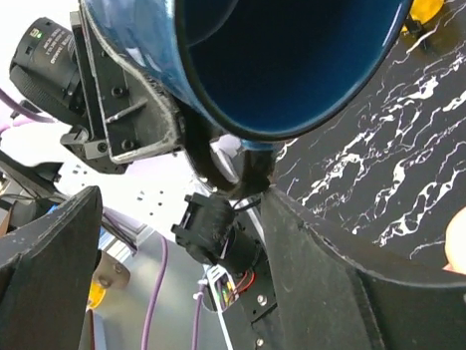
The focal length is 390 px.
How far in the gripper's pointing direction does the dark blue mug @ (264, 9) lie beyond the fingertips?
6.9cm
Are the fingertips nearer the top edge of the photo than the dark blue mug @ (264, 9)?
no
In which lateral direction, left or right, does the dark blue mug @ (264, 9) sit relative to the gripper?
right
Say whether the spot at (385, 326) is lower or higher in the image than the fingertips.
lower
